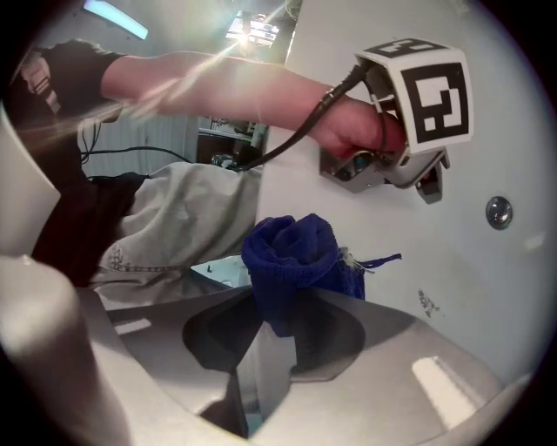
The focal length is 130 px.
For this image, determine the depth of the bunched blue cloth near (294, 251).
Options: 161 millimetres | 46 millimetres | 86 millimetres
86 millimetres
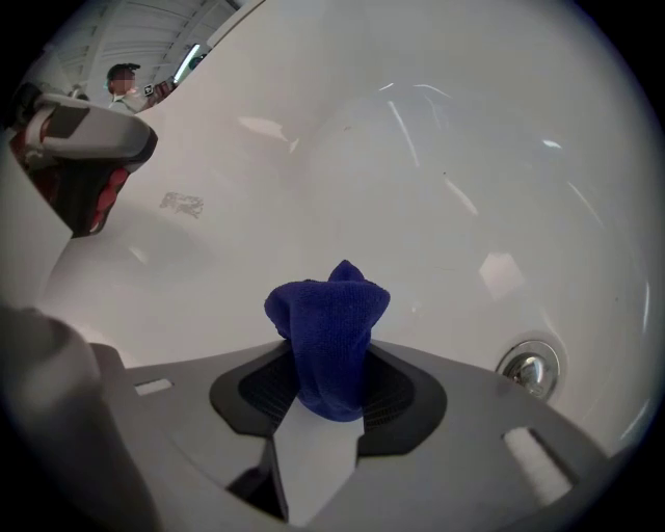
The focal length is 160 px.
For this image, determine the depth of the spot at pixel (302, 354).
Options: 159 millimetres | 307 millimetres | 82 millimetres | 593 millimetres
82 millimetres
